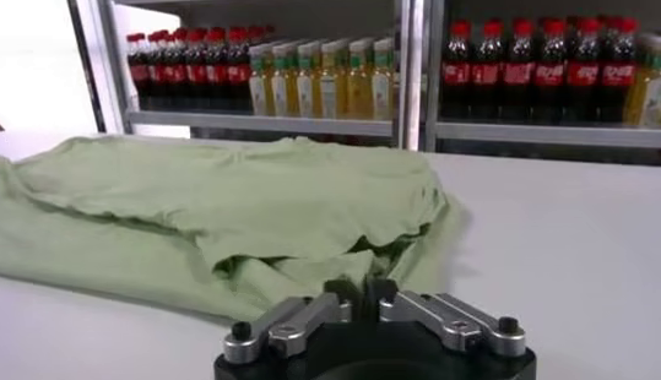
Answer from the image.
**Question:** Estimate the camera's range to pixel (84, 115). Measure in m.
**Answer:** About 2.349 m

**Question:** Compute the depth of pixel (653, 286) in camera coordinates. Measure in m.
**Answer:** About 0.217 m

**Question:** How far off is pixel (37, 4) from whoever took this picture? Measure in m.
**Answer:** About 2.180 m

**Question:** What distance is pixel (60, 7) from the camera at? Measure in m.
**Answer:** About 2.143 m

**Question:** At what distance from the camera does pixel (485, 267) appear? Measure in m.
**Answer:** About 0.244 m

**Question:** Range to pixel (493, 3)? Measure in m.
**Answer:** About 0.906 m

**Question:** What's the depth of pixel (546, 315) in this frame? Measure in m.
**Answer:** About 0.203 m

